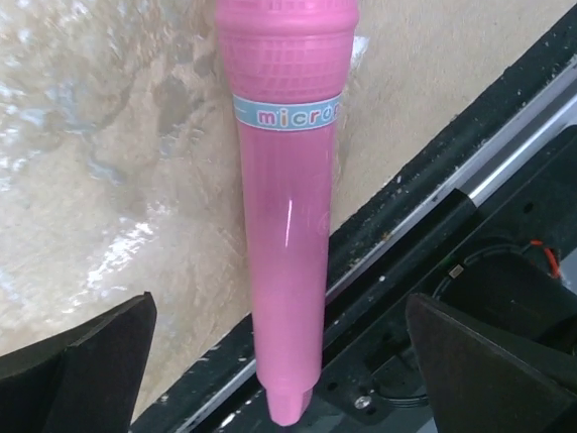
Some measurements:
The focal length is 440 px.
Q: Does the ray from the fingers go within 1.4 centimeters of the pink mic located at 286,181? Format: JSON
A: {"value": false}
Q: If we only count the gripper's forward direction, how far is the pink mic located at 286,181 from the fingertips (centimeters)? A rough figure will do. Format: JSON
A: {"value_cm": 3}
